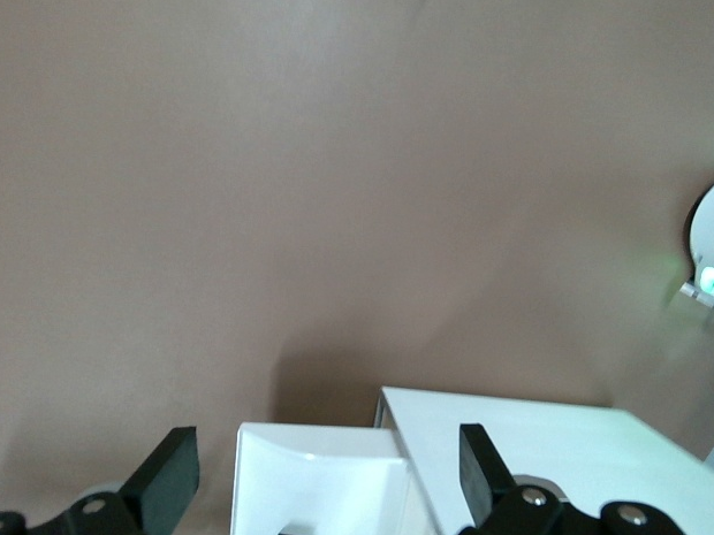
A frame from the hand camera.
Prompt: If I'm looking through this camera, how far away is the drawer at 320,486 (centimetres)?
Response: 49.2

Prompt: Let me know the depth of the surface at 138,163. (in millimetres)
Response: 474

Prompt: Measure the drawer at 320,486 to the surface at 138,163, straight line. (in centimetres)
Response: 40.4

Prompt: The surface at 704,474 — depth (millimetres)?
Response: 469

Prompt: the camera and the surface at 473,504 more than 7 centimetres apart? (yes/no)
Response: yes

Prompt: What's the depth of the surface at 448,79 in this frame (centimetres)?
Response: 50.0

